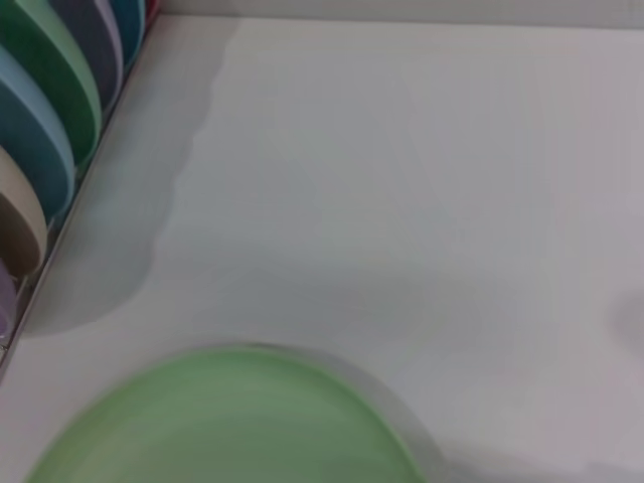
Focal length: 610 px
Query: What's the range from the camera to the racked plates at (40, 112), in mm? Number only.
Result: 296
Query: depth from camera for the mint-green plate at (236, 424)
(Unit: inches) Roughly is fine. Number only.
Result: 11
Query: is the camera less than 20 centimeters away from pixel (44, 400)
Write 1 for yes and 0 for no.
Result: 0
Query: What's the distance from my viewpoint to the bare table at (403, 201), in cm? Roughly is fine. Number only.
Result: 33
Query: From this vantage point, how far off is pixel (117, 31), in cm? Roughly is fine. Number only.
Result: 36
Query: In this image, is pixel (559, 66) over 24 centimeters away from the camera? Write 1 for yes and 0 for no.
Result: 1
